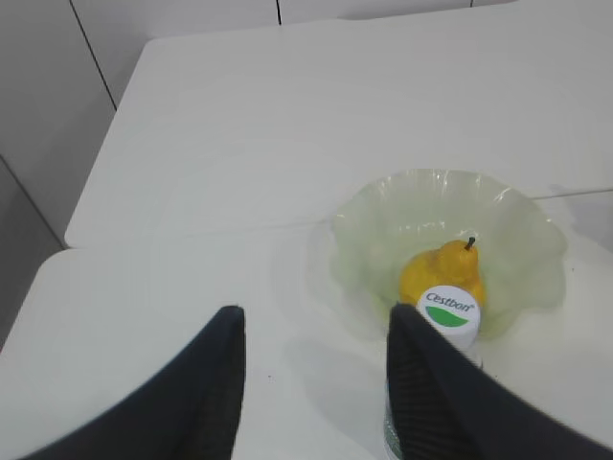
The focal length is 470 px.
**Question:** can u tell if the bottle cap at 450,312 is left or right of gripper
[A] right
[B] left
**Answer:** A

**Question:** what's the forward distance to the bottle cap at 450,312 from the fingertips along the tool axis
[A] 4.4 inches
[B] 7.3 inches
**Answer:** A

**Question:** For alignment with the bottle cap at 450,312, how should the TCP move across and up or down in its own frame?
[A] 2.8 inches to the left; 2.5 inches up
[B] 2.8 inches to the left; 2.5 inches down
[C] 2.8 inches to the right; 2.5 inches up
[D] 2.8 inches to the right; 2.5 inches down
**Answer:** D

